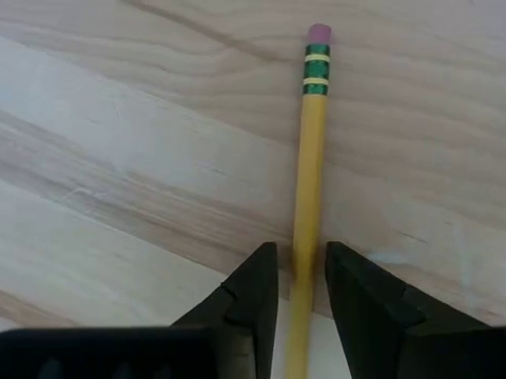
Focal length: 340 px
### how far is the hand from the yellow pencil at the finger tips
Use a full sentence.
The distance from the fingertips to the yellow pencil is 2.1 inches.

